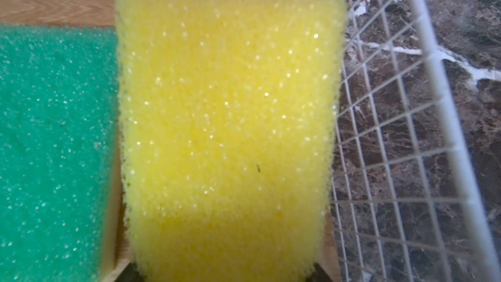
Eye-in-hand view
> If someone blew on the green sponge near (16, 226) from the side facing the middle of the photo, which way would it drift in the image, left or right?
left
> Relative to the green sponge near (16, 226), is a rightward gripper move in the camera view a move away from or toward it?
away from
